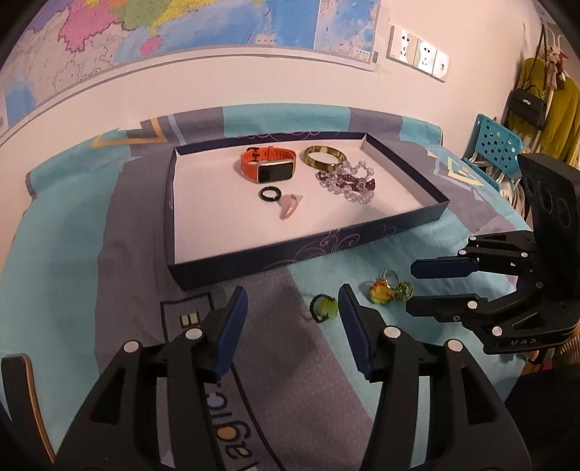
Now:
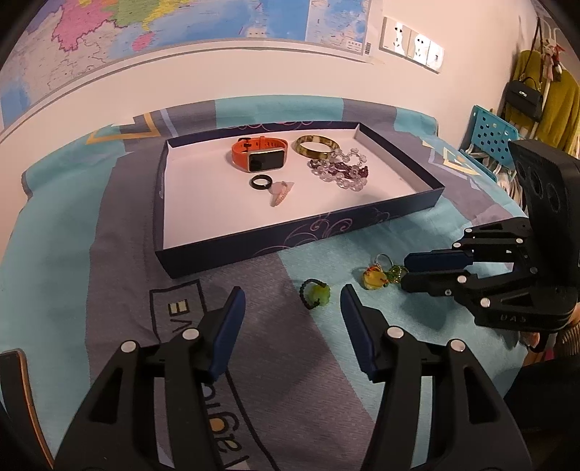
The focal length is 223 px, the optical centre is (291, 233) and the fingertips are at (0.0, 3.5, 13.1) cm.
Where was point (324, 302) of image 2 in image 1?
[333, 316]
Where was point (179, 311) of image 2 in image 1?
[191, 323]
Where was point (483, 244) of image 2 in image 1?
[487, 253]
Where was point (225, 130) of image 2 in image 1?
[234, 139]
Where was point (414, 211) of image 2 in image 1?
[419, 225]
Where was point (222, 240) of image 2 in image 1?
[233, 255]
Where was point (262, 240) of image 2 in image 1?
[273, 254]
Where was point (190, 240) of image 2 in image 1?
[203, 255]
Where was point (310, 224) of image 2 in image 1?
[320, 239]
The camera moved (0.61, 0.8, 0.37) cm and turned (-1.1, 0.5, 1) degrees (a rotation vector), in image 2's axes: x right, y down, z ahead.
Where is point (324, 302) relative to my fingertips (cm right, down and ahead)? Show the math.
In image 1: (333, 316)
Lens distortion: small
With the camera's turn undone = (333, 316) rotated by (1.1, -0.5, -1) degrees = (332, 310)
Shift in x = 332 - 324 = 8 px, too small to triangulate
Estimated depth: about 14.3 cm
Right of the camera: about 2.2 cm
Down from the camera: about 4.6 cm
Offset = (right, down, depth) - fingertips = (2.2, 4.6, 14.3) - (0.0, 3.5, 13.1) = (2.2, 1.1, 1.2) cm
Would closing now pinch that exact spot? maybe
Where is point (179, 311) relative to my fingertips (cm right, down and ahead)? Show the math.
In image 1: (191, 323)
Lens distortion: too large to triangulate
Estimated depth: about 12.9 cm
Right of the camera: about -7.5 cm
Down from the camera: about 5.2 cm
Offset = (right, down, depth) - fingertips = (-7.5, 5.2, 12.9) - (0.0, 3.5, 13.1) = (-7.5, 1.7, -0.2) cm
Would closing now pinch that exact spot? no
